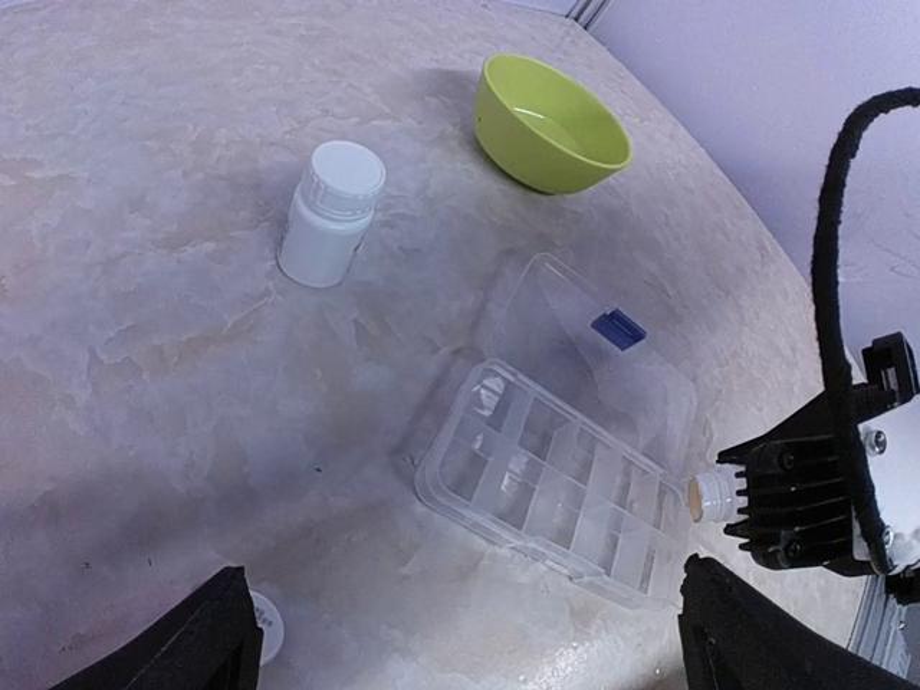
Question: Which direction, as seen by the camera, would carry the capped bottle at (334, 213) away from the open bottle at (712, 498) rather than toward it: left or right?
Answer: Left

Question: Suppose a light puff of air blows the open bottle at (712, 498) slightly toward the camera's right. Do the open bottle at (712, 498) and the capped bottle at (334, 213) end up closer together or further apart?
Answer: Further apart

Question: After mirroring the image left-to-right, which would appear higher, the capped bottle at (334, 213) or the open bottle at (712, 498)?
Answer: The capped bottle

